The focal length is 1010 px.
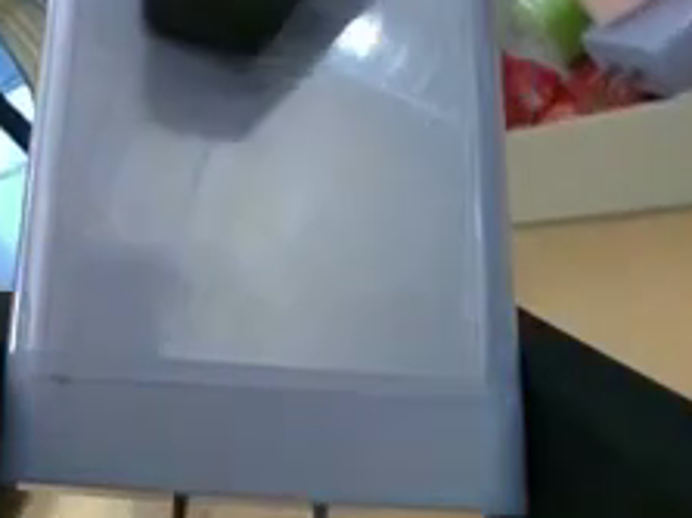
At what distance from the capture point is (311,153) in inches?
3.57

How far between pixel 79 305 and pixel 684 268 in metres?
0.35

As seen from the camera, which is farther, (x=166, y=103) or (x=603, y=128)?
(x=603, y=128)

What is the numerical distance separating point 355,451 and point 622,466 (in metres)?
0.02

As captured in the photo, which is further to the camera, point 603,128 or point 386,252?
point 603,128

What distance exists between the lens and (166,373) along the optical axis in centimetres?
8.4

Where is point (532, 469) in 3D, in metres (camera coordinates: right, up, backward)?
(0.015, -0.018, -0.092)

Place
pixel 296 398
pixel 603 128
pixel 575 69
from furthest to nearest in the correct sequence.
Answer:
pixel 575 69
pixel 603 128
pixel 296 398

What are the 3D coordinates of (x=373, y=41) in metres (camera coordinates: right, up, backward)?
(0.002, 0.020, -0.095)

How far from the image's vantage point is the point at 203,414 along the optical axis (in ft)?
0.28

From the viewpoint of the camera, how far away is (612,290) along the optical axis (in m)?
0.42

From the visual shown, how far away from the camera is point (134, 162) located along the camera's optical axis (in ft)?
0.29

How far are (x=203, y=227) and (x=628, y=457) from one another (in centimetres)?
3.7

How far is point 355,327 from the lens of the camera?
0.287ft

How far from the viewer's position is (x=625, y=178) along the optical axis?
0.42m

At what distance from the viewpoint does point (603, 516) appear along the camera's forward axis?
83mm

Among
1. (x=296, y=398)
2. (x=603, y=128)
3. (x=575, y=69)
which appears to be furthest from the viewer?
(x=575, y=69)

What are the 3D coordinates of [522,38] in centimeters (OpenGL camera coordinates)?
(8.4, 10.8, -51.0)

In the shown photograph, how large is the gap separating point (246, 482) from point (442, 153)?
33 mm

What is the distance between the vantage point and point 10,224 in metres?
3.39

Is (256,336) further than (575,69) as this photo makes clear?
No

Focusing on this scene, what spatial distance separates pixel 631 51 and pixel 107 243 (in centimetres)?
36.6

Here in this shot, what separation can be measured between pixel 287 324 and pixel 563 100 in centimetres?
39.8
